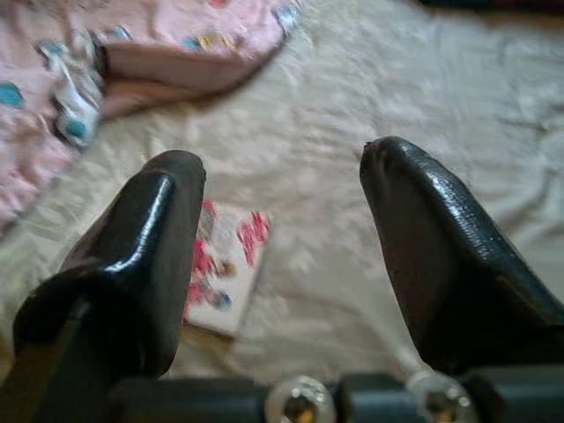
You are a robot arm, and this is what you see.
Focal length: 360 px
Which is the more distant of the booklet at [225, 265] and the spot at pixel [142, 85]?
spot at pixel [142, 85]
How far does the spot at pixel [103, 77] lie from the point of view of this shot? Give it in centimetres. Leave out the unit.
54.2
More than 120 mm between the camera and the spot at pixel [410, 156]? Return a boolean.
False
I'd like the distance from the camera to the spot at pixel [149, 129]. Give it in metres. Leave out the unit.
0.529
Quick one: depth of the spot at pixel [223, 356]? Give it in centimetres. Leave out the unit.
33.6
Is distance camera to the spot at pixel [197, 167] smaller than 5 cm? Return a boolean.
False
